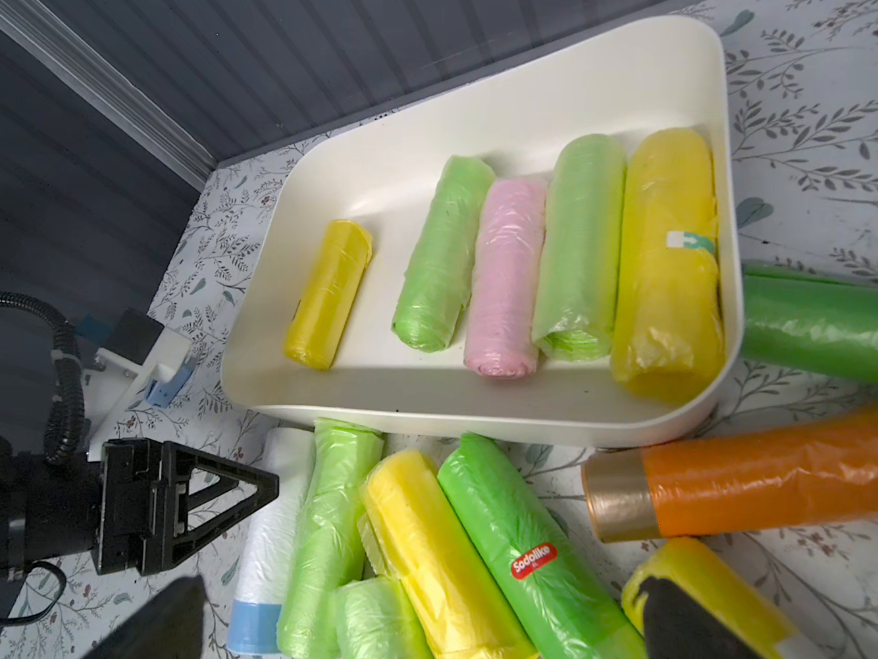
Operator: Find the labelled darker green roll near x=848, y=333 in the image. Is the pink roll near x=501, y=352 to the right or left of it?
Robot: left
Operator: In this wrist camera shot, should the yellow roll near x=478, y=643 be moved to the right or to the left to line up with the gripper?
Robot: left
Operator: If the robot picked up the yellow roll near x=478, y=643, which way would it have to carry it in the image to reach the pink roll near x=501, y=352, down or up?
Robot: up
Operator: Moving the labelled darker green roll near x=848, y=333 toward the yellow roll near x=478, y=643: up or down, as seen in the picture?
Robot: down
